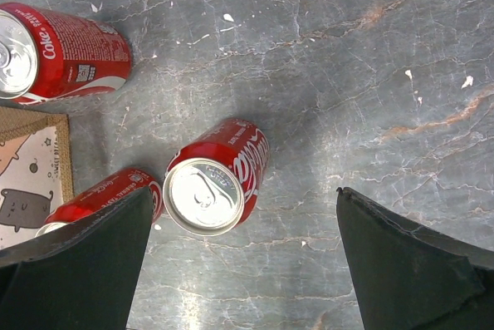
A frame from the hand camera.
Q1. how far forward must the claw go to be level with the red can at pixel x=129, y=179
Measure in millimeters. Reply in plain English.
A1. In the pointing direction, the distance still to close between the jaws and the red can at pixel x=129, y=179 is 98mm.

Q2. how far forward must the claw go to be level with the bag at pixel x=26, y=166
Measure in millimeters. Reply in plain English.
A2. In the pointing direction, the distance still to close between the jaws and the bag at pixel x=26, y=166 is 105mm.

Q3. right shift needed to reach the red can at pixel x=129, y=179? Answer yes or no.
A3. no

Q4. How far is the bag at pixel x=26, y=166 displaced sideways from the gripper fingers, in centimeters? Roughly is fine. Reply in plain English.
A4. Laterally, the bag at pixel x=26, y=166 lies away from the gripper tips by 20cm left.

